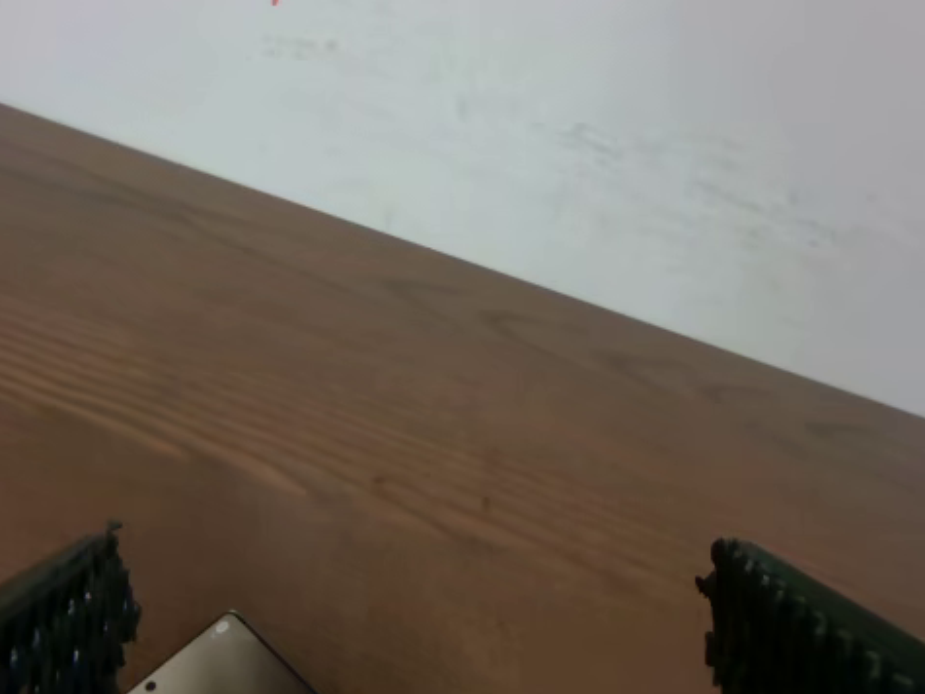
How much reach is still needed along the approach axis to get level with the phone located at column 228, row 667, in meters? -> ~0.087 meters.
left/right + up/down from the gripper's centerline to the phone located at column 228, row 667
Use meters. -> 0.077 meters to the left, 0.137 meters down.
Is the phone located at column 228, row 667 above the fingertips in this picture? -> No.
